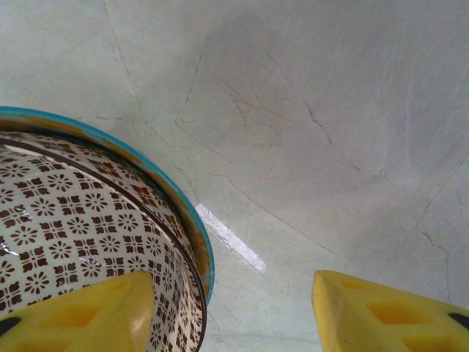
Lateral offset, tool tip to the brown-patterned bowl near <67, 221>?
1) 76 mm left
2) 76 mm right
-> 1
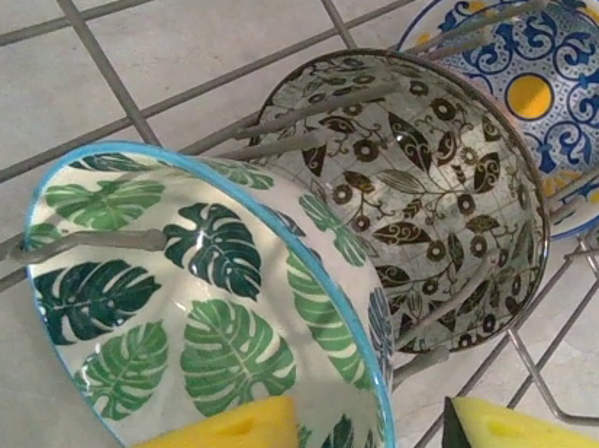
Lateral offset, tool tip to the brown flower bowl near <414, 196>? No need to be exact.
-> 20 mm right.
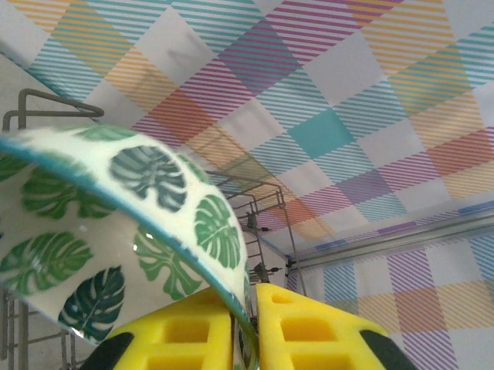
Lateral offset, tool tip to the green-leaf bowl near <116, 223>?
1) 65 mm left
2) 65 mm right
-> 1
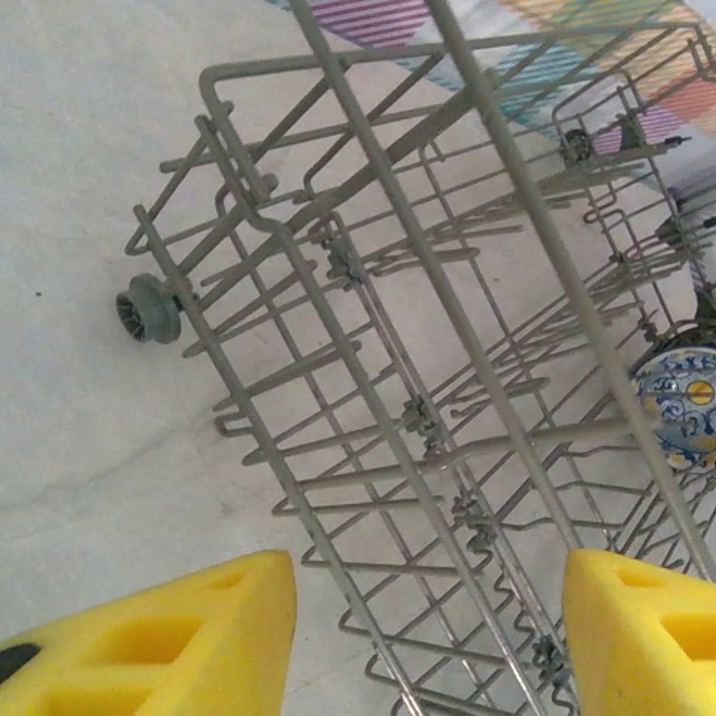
Lateral offset, tool tip to the small grey wheel near <146, 311>?
1) 130 mm left
2) 130 mm right
-> 1
